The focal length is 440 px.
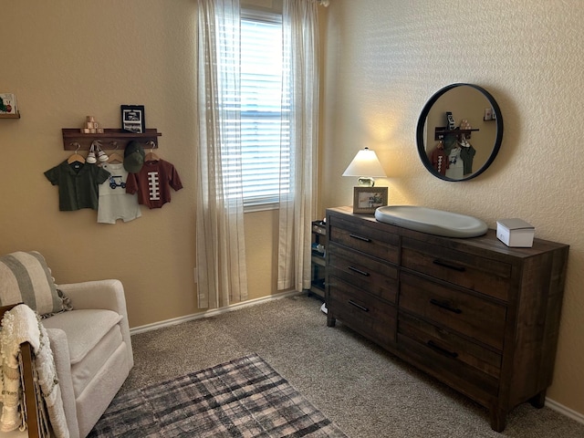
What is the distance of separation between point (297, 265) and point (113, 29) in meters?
2.27

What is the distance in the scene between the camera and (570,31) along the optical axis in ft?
6.97

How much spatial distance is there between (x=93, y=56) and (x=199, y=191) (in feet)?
3.70

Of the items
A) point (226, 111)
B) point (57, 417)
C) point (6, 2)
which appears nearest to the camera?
point (57, 417)

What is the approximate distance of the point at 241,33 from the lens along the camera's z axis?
3297 mm

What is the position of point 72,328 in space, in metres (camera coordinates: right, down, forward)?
(-1.13, 0.57, 2.25)

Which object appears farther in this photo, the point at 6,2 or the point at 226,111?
the point at 226,111

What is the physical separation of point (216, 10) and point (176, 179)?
4.06ft

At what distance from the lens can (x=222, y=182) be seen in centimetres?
332

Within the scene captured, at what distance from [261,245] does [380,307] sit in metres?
1.27

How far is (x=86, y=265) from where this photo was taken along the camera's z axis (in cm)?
301

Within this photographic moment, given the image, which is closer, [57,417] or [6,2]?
[57,417]

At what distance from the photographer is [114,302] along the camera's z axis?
101 inches

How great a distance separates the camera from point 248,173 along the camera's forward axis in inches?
139

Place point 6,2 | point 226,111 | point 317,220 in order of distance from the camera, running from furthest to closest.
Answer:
point 317,220, point 226,111, point 6,2

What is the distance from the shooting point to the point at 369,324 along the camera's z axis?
294 centimetres

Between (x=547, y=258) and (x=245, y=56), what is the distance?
2484mm

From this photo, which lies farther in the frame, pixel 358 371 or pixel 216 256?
pixel 216 256

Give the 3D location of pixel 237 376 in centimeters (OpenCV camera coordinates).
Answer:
(-33, 97, 268)

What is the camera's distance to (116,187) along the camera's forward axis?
118 inches

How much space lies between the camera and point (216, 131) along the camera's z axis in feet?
10.6

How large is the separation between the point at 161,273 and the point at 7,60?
5.51ft

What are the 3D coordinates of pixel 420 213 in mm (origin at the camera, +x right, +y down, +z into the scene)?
(806, -37, 2746)
